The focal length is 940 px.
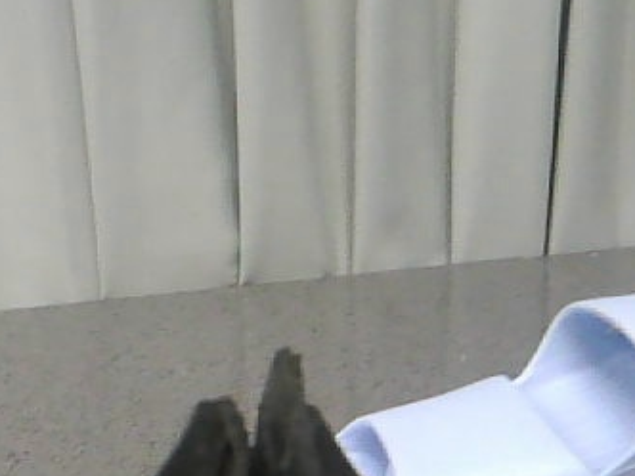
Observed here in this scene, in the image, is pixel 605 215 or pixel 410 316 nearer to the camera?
pixel 410 316

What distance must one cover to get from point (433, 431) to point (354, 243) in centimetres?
39.5

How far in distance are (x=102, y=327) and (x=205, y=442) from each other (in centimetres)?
62.0

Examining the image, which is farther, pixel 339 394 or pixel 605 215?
pixel 605 215

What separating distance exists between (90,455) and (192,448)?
43.8cm

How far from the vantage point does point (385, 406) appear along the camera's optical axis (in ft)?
1.90

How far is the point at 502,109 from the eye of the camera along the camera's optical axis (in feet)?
2.71

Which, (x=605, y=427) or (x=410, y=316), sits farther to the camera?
(x=410, y=316)

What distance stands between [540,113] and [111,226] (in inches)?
15.13

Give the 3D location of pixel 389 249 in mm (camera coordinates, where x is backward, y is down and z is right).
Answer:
(-836, 10, 63)

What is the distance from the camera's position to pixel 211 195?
76.8cm

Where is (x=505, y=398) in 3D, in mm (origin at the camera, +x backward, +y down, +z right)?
(-452, 77, 89)

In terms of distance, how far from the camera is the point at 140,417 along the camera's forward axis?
0.56m

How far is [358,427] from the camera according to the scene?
47.2cm

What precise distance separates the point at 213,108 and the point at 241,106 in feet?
0.08

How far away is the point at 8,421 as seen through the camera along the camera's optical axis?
1.834 ft

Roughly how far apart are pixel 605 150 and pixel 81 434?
0.55 metres

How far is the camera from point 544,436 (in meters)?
0.42

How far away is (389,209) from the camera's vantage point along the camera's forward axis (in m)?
0.82

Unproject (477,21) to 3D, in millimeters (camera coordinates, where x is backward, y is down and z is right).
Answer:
(-803, -181, 134)

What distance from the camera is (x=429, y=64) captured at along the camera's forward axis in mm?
810

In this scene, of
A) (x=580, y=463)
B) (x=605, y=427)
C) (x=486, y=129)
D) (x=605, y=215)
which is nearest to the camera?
(x=580, y=463)

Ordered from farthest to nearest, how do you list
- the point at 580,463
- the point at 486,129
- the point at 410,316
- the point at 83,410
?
the point at 486,129
the point at 410,316
the point at 83,410
the point at 580,463
